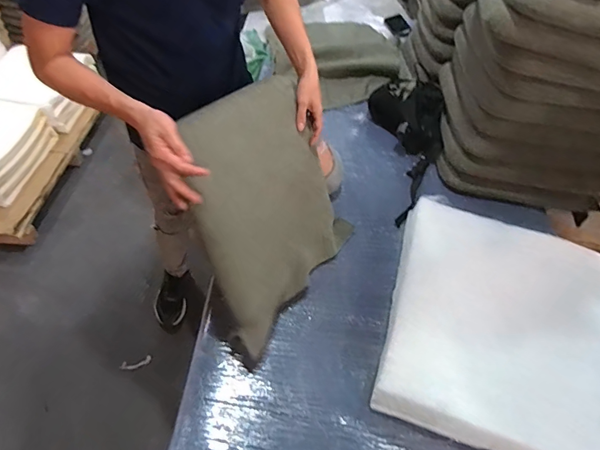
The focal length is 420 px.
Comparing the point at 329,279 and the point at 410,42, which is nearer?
the point at 329,279

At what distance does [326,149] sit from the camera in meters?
1.118

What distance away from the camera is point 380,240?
44.24 inches

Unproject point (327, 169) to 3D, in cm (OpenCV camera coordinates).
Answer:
(6.8, -14.8, 110.6)

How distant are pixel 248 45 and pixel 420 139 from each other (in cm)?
78.2

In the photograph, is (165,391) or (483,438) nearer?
(483,438)

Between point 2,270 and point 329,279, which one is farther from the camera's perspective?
point 2,270

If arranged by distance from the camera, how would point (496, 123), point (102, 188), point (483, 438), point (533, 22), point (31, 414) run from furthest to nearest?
point (102, 188), point (31, 414), point (496, 123), point (533, 22), point (483, 438)

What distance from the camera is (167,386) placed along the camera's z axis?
1409 mm

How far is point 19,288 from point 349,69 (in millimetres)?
1553

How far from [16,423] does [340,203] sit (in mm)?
1266

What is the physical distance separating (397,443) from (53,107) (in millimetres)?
1907

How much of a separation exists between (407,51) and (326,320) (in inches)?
51.55

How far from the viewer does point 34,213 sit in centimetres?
163.3

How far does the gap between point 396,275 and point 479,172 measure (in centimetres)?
42.7

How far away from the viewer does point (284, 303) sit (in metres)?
0.914

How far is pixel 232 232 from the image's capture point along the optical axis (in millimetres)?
777

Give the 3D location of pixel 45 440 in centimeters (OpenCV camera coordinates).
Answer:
(-80.5, 68.0, 127.1)

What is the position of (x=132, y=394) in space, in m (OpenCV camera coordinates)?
(-0.571, 0.574, 1.389)

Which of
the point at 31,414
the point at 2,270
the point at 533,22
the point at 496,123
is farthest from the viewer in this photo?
the point at 2,270

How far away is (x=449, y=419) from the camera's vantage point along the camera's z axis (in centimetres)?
76.7

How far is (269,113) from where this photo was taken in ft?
2.845

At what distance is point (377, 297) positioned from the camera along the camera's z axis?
994mm
